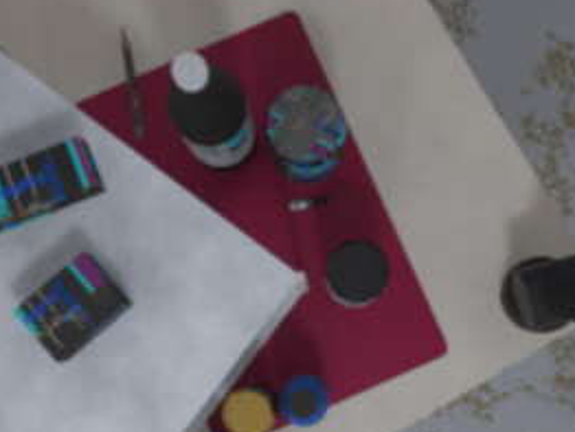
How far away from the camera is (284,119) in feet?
3.274

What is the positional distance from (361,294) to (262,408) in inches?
6.03

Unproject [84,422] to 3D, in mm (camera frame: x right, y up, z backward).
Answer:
(-184, -187, -878)

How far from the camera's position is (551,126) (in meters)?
1.750

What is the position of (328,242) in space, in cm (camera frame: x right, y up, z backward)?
(4.7, -3.1, -112.3)

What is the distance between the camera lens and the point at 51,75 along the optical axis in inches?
45.70

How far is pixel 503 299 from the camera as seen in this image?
42.57 inches

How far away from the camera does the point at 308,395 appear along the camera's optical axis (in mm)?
966

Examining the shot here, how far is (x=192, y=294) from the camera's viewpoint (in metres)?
0.889

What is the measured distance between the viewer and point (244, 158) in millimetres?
1109

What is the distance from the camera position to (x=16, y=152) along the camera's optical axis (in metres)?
0.912

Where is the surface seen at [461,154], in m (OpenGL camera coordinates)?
(0.203, 0.072, -1.131)

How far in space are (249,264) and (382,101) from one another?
1.120ft

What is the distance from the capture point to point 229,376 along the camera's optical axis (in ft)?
3.609
